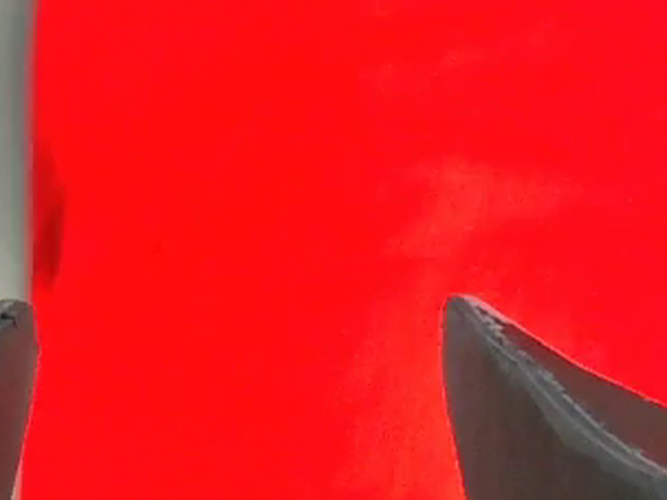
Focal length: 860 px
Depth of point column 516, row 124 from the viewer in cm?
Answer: 32.9 centimetres
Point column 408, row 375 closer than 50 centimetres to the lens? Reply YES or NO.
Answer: YES
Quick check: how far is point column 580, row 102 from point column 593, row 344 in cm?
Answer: 9.3 centimetres
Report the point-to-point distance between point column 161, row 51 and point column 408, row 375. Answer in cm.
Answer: 15.5 centimetres
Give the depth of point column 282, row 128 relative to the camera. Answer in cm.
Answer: 31.9 centimetres
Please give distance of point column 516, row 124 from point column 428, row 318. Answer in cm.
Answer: 8.0 centimetres
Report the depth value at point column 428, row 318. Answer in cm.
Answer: 33.7 centimetres
